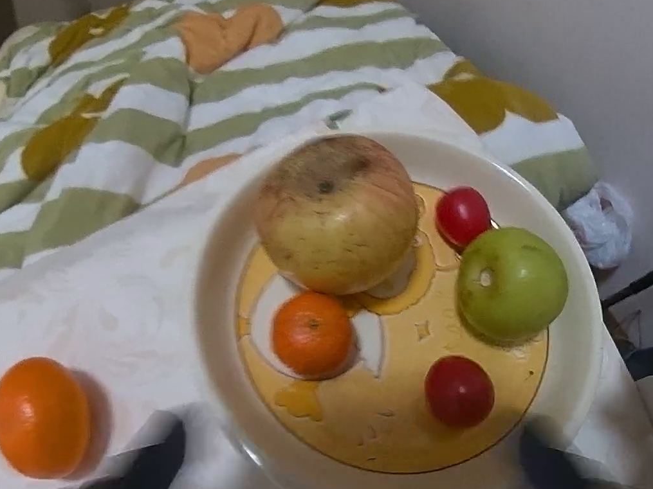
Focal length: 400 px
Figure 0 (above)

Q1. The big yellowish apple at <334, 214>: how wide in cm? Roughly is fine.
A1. 7 centimetres.

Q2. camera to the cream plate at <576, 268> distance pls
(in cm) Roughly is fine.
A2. 19 centimetres.

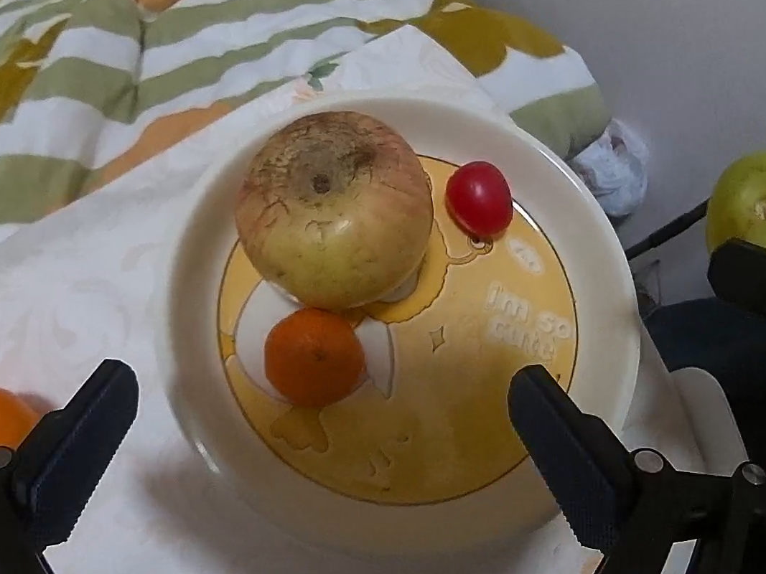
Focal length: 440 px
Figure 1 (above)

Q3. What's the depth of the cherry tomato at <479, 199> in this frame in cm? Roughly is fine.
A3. 19 centimetres.

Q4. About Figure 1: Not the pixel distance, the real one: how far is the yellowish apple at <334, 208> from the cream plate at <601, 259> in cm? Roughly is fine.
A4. 13 centimetres.

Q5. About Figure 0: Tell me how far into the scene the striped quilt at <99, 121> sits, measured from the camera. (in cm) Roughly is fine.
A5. 41 centimetres.

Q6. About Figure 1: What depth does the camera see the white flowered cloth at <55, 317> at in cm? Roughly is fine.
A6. 18 centimetres.

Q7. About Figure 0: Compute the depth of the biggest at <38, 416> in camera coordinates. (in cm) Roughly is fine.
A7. 12 centimetres.

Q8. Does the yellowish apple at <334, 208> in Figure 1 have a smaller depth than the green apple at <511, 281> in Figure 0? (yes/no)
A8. Yes.

